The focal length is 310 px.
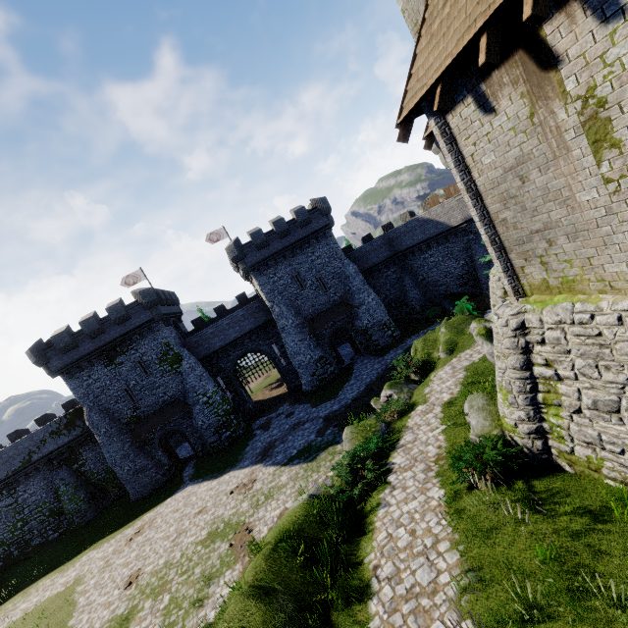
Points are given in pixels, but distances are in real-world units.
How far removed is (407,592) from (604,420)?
6.02 metres

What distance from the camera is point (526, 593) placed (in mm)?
6297

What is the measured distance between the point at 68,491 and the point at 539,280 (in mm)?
41852

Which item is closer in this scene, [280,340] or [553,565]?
[553,565]

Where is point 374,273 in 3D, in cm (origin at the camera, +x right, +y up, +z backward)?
(713, 481, -3709)

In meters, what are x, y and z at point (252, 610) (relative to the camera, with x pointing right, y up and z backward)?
(-1.55, -7.51, -7.95)

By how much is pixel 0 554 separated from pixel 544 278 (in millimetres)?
49737

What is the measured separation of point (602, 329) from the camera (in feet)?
21.1

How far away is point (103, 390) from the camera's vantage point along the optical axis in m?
29.6

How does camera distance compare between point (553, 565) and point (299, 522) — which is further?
point (299, 522)

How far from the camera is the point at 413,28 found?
10.6 metres

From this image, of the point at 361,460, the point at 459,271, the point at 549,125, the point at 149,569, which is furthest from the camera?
the point at 459,271

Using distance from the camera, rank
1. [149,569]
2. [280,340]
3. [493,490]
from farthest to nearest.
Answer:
[280,340]
[149,569]
[493,490]

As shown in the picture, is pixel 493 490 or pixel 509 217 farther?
pixel 493 490

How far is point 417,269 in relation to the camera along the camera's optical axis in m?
35.9

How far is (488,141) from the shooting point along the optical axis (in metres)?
7.01

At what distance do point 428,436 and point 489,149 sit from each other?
10.6 meters

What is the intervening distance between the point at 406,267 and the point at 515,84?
31.6m

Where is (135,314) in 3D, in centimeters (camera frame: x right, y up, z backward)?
(-1679, -5, -2959)

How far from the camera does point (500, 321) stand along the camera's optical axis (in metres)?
8.55

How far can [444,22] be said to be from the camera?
6531 mm

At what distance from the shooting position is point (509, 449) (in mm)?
9094

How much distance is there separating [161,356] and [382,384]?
21118 millimetres
